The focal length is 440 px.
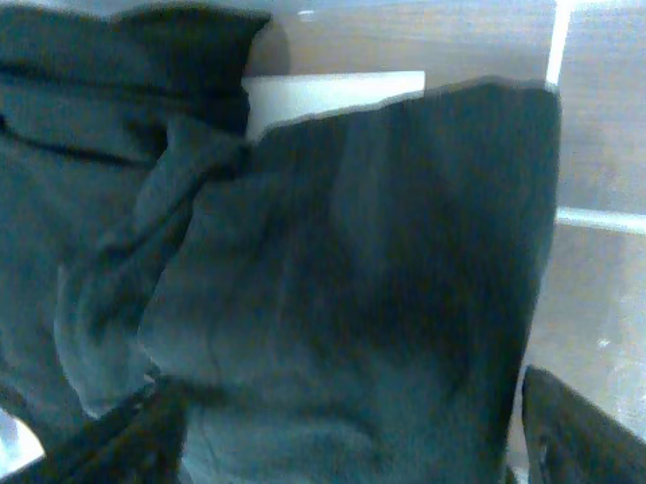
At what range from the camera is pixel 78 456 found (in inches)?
2.45

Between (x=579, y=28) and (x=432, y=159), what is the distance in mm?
73

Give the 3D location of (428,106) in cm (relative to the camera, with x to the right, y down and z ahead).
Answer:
(3.2, -4.1, 13.0)

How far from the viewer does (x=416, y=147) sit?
0.413 feet

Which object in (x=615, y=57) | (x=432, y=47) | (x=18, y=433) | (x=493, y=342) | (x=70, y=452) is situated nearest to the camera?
(x=70, y=452)

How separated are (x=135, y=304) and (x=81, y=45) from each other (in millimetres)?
98

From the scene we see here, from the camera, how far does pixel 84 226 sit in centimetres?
18.3

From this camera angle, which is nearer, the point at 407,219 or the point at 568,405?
the point at 568,405

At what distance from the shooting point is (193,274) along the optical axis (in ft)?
0.420

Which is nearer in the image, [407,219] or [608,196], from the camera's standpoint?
[407,219]

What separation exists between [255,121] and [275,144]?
51 millimetres

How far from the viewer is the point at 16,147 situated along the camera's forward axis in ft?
0.596

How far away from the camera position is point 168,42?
0.157 metres

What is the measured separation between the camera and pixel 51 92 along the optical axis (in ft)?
0.545

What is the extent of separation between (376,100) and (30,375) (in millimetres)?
204

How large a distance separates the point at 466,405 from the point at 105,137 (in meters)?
0.152

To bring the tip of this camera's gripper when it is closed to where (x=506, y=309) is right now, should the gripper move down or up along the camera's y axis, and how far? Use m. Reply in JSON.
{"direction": "up", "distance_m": 0.018}

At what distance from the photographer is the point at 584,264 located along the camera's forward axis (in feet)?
0.489

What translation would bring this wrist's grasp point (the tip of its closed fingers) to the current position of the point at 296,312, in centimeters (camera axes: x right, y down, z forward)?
(-0.9, -1.6, 1.8)

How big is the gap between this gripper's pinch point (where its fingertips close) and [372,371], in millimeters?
13

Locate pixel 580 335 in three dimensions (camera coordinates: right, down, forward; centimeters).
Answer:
(9.2, 3.3, 15.2)

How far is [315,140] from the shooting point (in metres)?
0.144

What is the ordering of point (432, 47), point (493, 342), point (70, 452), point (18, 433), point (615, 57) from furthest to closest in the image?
point (18, 433) > point (432, 47) > point (615, 57) > point (493, 342) > point (70, 452)

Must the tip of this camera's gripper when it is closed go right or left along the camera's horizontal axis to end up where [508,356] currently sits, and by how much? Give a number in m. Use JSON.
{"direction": "right", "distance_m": 0.041}

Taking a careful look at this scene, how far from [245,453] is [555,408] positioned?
7.6 cm

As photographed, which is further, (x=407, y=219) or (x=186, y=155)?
(x=186, y=155)

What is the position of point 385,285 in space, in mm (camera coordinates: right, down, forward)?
(16, 11, 111)
